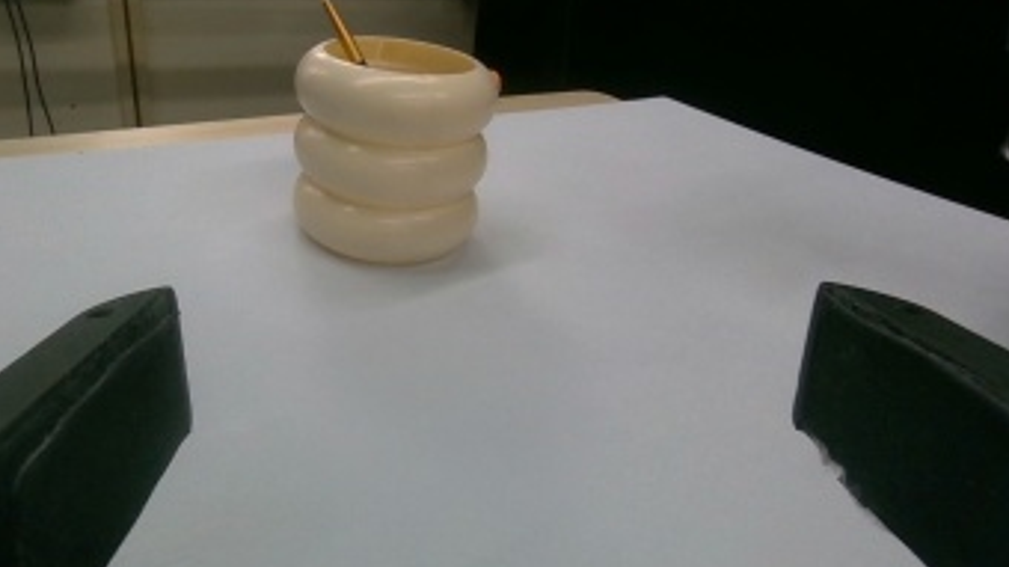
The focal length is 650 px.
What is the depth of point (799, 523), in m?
0.221
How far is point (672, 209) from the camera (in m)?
0.449
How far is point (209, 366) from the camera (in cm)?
25.4
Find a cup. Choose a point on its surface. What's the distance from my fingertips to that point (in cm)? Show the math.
Where the fingertips would meet: at (482, 309), depth ≈ 11.4 cm
Cup: at (399, 111), depth ≈ 29.1 cm
Forward = object depth - fingertip depth = 29.1 - 11.4 = 17.7 cm
Right of the fingertips ≈ -2.3 cm
Down from the fingertips ≈ -7.8 cm
Distance = √(forward² + right² + down²) = √(17.7² + (-2.3)² + (-7.8)²) = 19.5 cm
